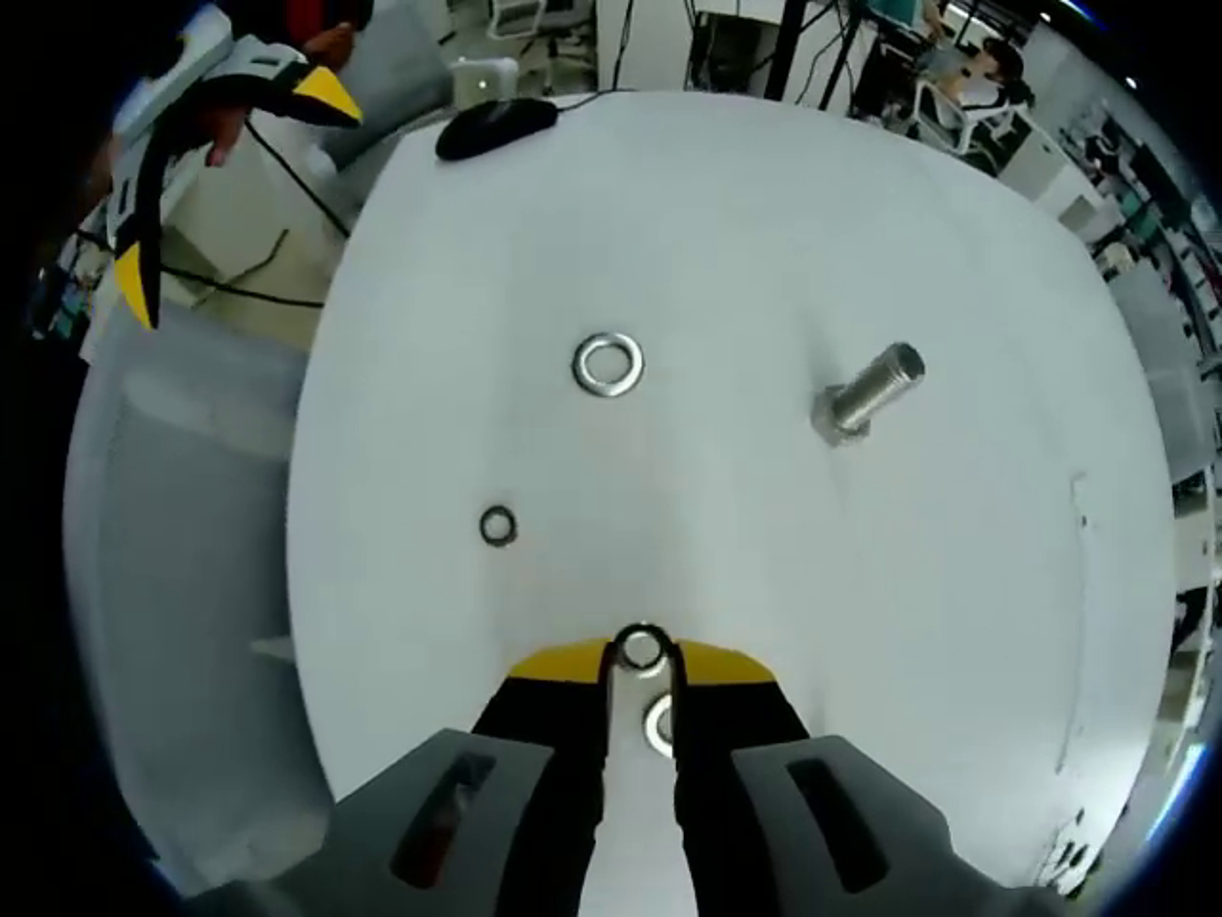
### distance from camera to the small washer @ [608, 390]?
19cm

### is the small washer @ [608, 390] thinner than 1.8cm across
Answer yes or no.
no

